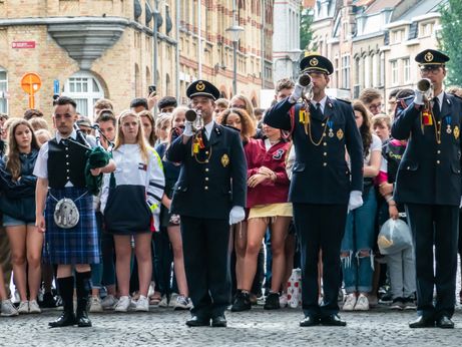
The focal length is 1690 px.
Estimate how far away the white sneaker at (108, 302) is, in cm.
1704.7
